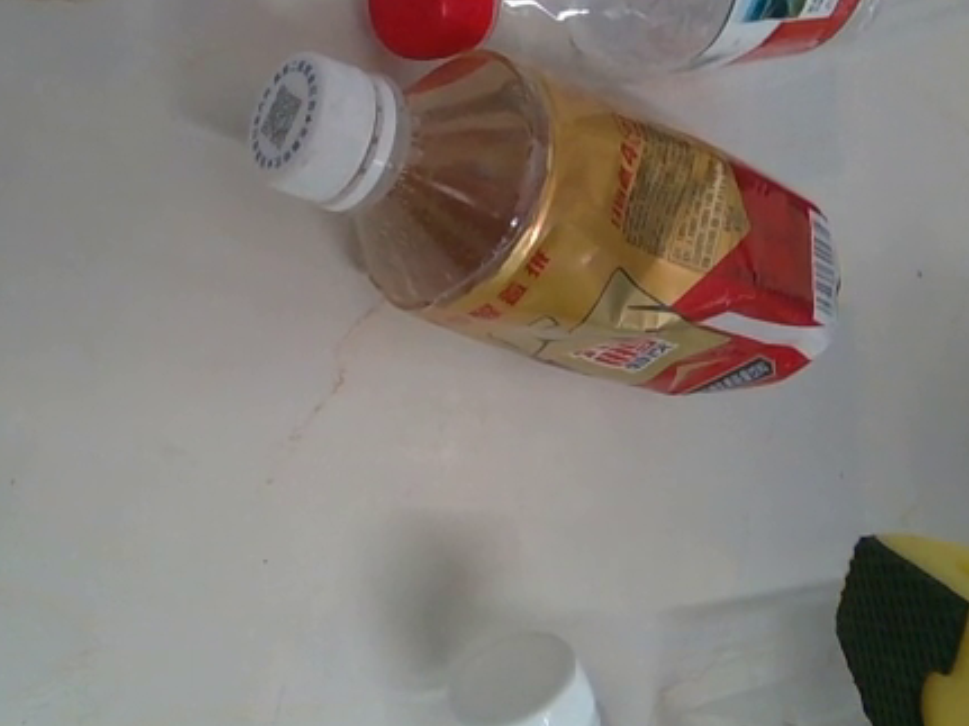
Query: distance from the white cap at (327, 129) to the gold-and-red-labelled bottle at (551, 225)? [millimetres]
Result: They're about 54 mm apart.
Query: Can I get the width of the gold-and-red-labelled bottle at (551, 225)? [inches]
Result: Something like 2.5 in.
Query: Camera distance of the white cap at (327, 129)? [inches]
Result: I'd estimate 6.9 in.
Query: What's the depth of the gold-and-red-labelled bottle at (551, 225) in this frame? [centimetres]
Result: I'd estimate 19.2 cm.
